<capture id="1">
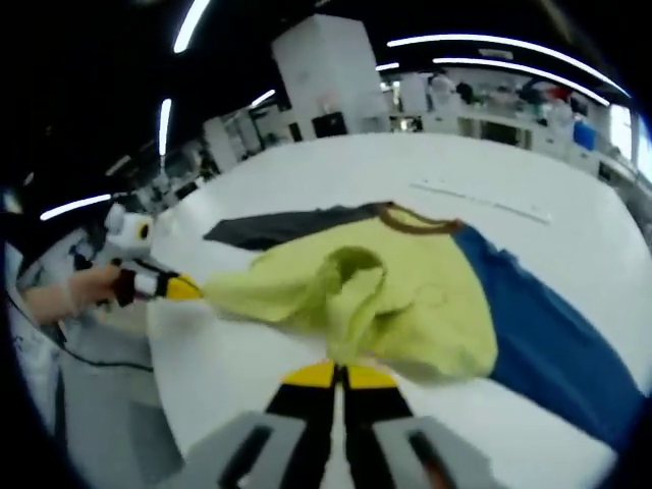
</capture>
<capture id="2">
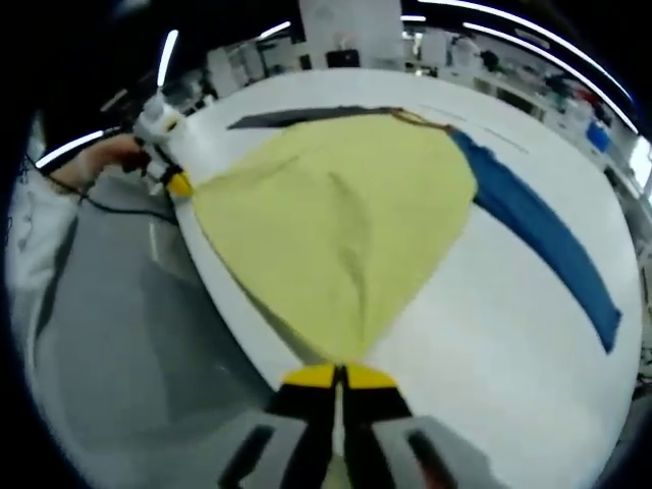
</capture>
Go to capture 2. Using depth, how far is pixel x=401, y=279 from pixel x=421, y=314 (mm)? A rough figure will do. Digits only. 32
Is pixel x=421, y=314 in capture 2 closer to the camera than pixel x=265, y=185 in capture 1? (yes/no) yes
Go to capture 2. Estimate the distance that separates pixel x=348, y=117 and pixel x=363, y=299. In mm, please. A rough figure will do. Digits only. 376
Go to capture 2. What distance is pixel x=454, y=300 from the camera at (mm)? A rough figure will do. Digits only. 151
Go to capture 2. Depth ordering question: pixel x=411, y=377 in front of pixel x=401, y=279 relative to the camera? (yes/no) yes
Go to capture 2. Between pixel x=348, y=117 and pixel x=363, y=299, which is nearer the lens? pixel x=363, y=299
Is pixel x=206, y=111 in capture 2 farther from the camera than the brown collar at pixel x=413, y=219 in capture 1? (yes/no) yes
